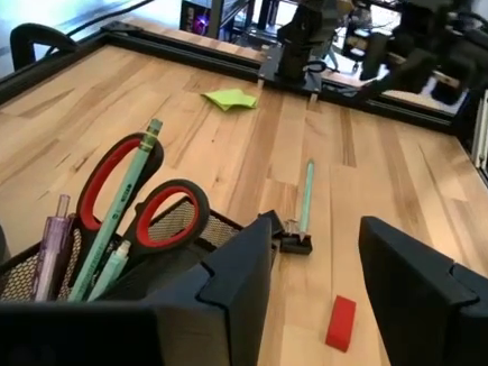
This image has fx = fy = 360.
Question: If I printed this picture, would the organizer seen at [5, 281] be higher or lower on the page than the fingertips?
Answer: In the picture, the organizer seen at [5, 281] appears lower than the fingertips.

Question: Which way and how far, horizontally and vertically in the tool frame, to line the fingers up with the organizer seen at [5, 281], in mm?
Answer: In the end effector's frame, pointing the fingers straight at the organizer seen at [5, 281] calls for a shift of 168mm to the left and 72mm down.

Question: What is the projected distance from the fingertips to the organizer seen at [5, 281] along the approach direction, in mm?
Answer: 72mm in the pointing direction.

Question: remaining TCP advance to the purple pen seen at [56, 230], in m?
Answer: About 0.08m, forward only.

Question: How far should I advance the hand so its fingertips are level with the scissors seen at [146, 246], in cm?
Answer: Close to 9cm.

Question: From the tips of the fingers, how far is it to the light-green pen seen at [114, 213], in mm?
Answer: 151mm in a straight line.

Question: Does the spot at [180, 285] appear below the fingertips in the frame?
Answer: Yes.

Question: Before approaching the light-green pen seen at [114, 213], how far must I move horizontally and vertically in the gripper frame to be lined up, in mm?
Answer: It's 110mm to the left and 40mm down.

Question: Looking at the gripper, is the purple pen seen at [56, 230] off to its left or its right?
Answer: Left, that's it.

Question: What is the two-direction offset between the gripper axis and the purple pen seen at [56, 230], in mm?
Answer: Move the gripper 139mm to the left and 45mm down.

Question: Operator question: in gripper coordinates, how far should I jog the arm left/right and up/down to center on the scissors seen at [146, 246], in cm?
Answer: To center the scissors seen at [146, 246] on the tool axis, the gripper moves 9cm to the left and 6cm down.

